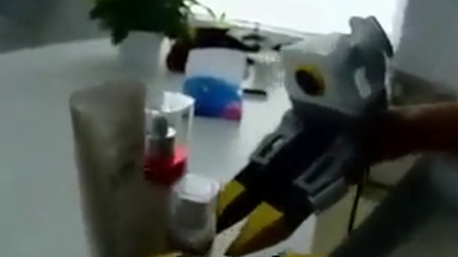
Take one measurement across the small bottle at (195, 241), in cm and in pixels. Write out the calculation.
Physical size ≈ 2.8 cm
Opposite edges: (169, 240), (213, 243)
Apparent size = √((213 - 169)² + (243 - 240)²) = 44 px
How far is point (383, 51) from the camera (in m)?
0.210
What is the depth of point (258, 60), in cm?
107.8
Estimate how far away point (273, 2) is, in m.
2.118
